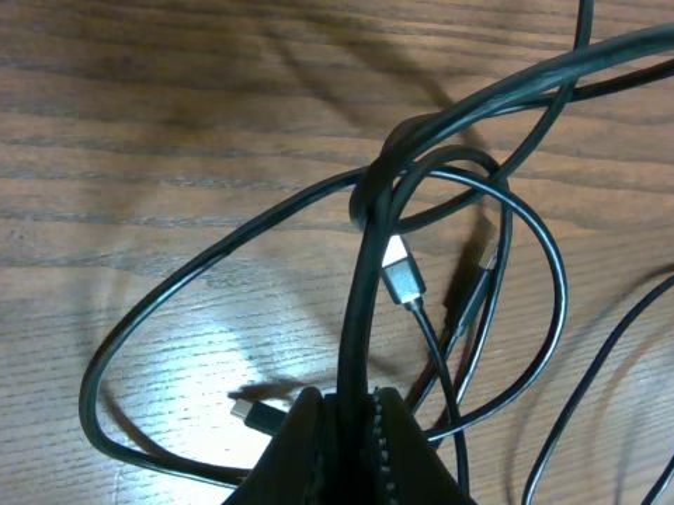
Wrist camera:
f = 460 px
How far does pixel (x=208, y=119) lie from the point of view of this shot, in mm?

157 mm or so.

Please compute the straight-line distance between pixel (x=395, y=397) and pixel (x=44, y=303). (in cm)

About 12.7 cm.

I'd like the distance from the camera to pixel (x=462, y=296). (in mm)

Pixel (x=462, y=296) sits about 202 mm away.

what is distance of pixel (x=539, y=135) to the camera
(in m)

Its depth is about 0.196 m.

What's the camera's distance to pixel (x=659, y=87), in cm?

That's 21.6 cm.

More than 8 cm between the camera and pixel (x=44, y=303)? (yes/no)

yes

